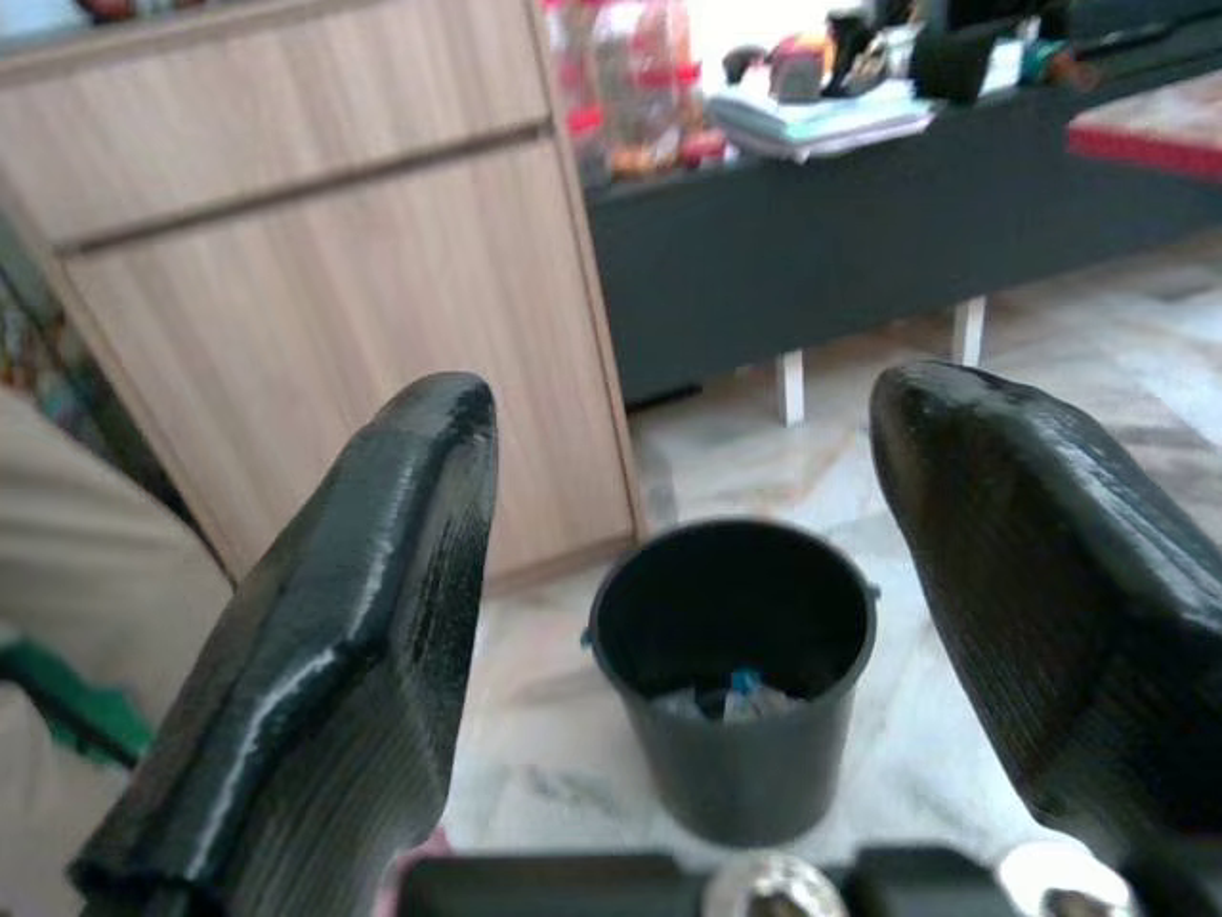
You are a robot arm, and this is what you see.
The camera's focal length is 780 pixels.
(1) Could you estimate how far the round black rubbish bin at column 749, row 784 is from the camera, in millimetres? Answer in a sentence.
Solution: Seen from the camera, the round black rubbish bin at column 749, row 784 lies at a depth of 797 mm.
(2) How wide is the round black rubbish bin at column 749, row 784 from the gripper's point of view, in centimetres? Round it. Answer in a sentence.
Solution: The round black rubbish bin at column 749, row 784 is roughly 27 cm across.
